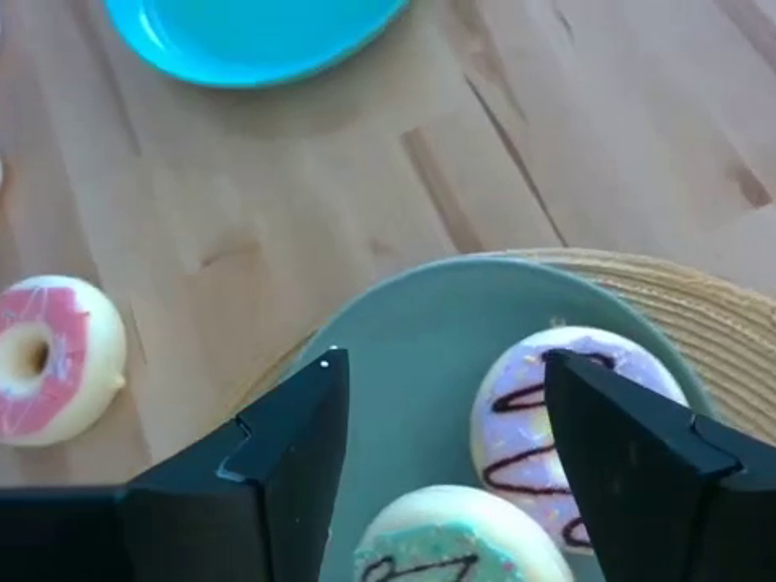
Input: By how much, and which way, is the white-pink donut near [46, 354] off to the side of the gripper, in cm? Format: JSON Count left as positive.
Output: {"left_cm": 19.1}
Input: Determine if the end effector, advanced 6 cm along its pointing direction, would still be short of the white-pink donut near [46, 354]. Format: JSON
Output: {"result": true}
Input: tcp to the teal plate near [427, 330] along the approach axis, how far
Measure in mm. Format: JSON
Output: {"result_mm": 117}
